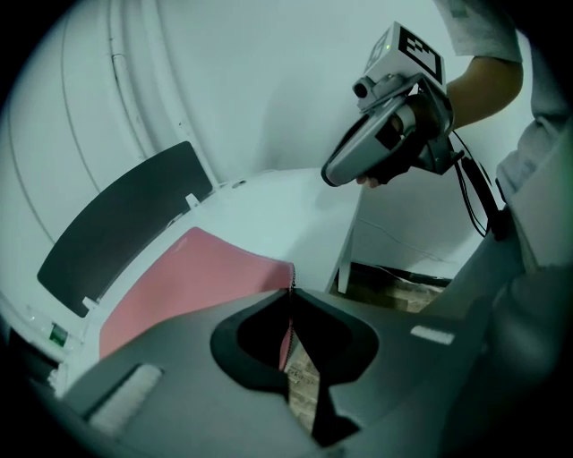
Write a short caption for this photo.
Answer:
Gripper holding pink cloth at a white table
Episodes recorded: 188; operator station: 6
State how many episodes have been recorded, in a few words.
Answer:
188 episodes
Let me know the depth of the spot near (198, 277). Report lengths in cm.
Answer:
approximately 19.7 cm
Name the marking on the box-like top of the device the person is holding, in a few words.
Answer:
a black-and-white square fiducial-style pattern
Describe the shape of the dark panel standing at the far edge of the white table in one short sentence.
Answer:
It is a long, flat panel with rounded corners.
